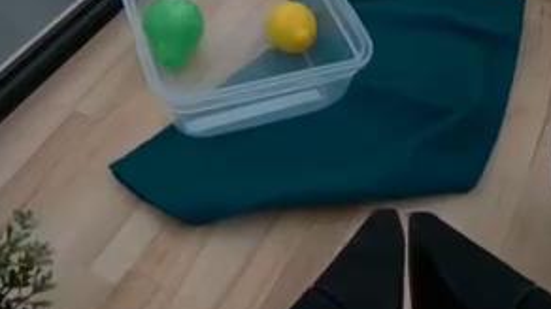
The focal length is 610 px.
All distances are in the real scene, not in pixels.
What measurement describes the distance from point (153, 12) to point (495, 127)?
0.307 meters

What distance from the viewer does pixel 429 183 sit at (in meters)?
0.479

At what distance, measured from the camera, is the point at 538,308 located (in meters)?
0.067

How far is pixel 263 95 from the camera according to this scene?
0.456 m

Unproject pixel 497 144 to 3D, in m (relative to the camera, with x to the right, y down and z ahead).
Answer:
(0.195, -0.009, 0.517)

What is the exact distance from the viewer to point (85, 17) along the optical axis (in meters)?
0.561

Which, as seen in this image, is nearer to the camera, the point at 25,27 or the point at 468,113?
the point at 468,113

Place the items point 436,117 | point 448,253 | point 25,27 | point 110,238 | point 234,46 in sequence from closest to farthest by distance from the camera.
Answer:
point 448,253 < point 110,238 < point 436,117 < point 234,46 < point 25,27

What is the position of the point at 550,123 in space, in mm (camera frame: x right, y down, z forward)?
(252, -28, 533)

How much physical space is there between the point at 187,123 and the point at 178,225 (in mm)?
83

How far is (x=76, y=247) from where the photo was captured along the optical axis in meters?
0.447

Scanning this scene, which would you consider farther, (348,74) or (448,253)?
(348,74)

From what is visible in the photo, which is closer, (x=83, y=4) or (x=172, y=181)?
(x=172, y=181)

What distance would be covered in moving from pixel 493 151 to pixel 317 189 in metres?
0.165

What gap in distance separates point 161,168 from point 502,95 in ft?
1.012

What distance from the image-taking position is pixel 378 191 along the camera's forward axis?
1.534ft

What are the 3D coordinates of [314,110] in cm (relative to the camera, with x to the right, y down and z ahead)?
(3.4, -3.8, 51.5)

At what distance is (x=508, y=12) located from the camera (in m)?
0.597

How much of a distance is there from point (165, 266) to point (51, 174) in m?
0.117

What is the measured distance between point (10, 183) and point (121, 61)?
143mm

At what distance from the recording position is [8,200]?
0.466 metres

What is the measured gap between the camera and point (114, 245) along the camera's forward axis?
1.473 ft

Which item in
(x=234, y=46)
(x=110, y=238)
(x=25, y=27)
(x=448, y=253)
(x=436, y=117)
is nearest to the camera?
(x=448, y=253)
